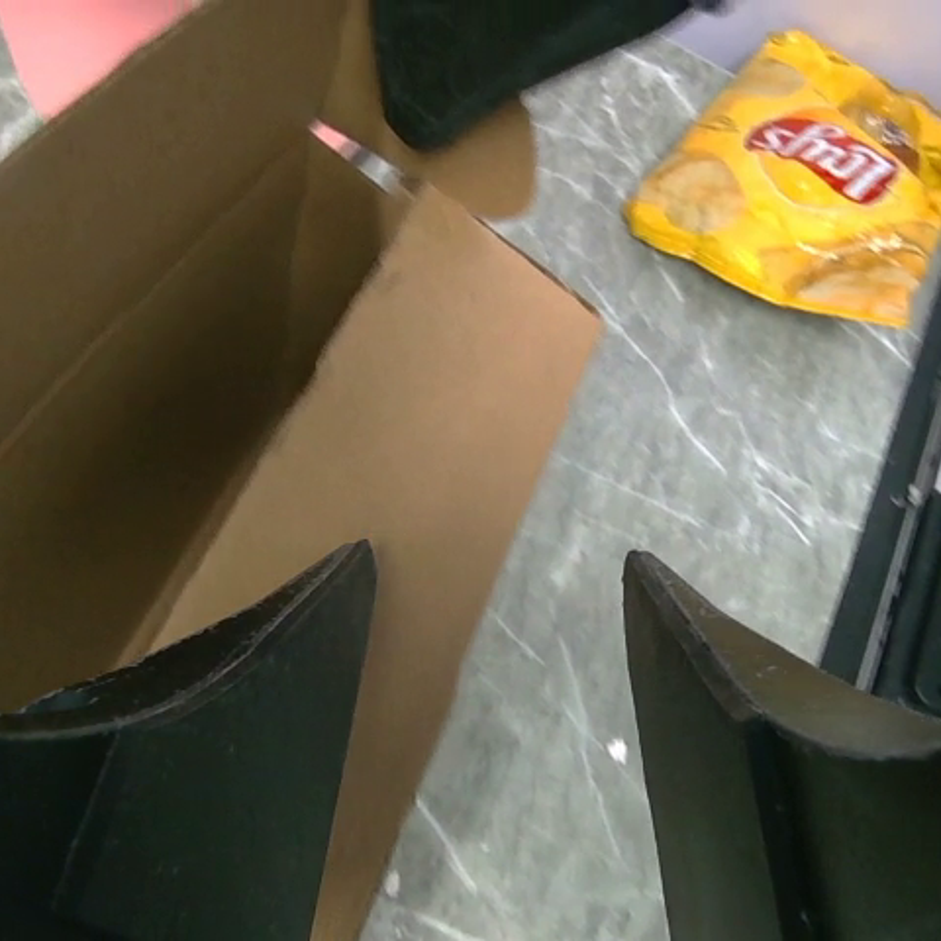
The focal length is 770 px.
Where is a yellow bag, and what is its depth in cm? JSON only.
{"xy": [806, 191], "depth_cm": 42.5}
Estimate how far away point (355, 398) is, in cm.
15.5
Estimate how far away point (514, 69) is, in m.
0.143
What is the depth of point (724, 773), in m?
0.076
